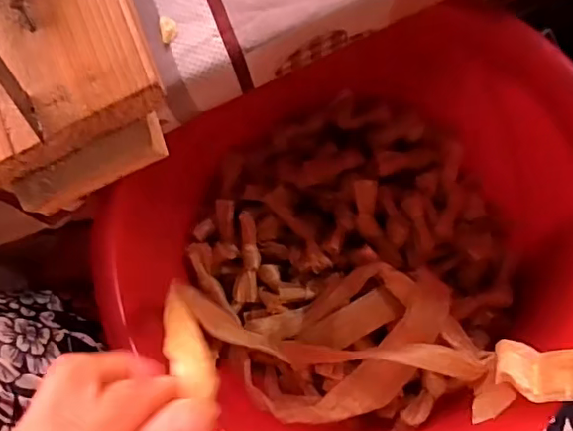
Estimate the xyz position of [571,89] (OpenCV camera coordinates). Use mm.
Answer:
(167, -72, 340)

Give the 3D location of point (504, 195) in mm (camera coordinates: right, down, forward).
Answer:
(169, -15, 443)

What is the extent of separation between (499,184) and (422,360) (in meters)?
0.151

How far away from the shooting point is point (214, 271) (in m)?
0.471

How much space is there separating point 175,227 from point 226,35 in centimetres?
20.7

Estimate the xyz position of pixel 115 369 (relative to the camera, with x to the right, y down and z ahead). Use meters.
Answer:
(-0.070, 0.064, 0.225)

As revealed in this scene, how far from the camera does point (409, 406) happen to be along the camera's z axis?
1.383 ft

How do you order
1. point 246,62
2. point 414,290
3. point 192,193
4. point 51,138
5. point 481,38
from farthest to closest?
point 192,193 > point 414,290 > point 481,38 > point 246,62 > point 51,138

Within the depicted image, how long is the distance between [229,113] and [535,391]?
30.6 cm

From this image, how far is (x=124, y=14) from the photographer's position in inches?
9.00

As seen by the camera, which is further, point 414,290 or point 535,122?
point 414,290

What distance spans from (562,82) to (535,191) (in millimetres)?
85

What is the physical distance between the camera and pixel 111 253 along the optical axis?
0.349m

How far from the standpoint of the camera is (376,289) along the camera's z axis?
431 mm

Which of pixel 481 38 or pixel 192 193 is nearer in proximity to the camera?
pixel 481 38

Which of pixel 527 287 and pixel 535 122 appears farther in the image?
pixel 527 287

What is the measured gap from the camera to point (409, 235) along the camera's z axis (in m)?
0.442

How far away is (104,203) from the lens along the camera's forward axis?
0.348m

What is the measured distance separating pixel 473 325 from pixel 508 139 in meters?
0.146

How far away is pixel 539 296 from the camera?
0.426 meters

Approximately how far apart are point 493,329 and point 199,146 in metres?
0.277

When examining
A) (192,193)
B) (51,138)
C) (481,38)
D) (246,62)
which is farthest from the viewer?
(192,193)

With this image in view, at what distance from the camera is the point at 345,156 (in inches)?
18.74
